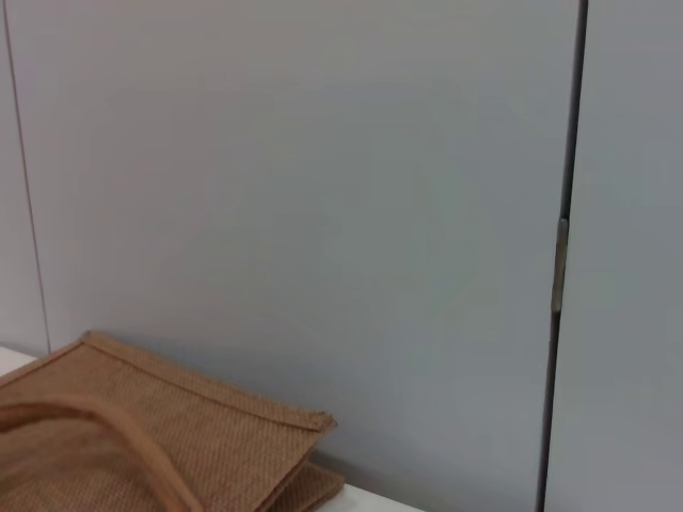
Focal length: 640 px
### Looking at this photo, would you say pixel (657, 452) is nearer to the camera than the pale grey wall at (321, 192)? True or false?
True

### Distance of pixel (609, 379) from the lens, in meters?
0.324 meters

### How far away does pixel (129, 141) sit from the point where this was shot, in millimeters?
439 millimeters

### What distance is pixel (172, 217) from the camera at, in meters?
0.440 meters

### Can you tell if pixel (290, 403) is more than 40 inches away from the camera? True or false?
False

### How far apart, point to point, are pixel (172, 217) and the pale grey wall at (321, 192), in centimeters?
12.1 centimeters

